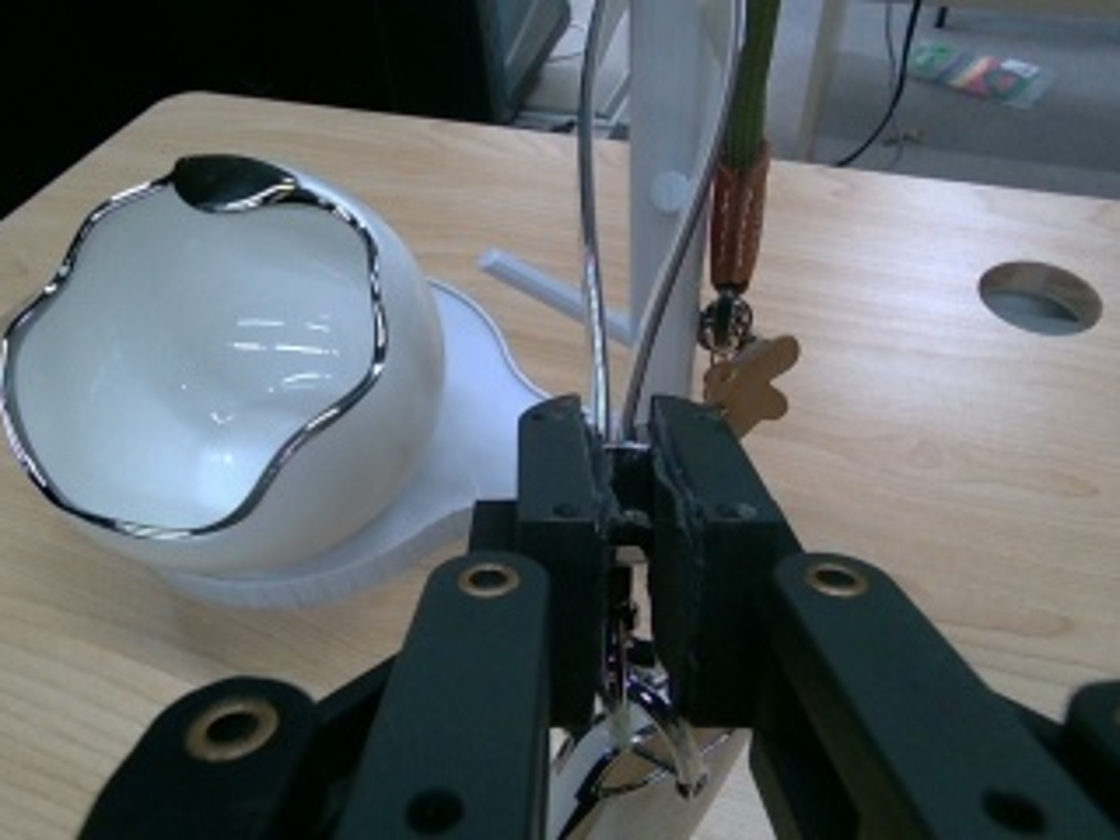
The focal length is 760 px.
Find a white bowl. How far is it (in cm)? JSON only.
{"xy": [218, 365], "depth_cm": 28.5}
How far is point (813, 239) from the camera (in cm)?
37.4
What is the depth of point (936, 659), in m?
0.061
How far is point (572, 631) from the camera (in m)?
0.080
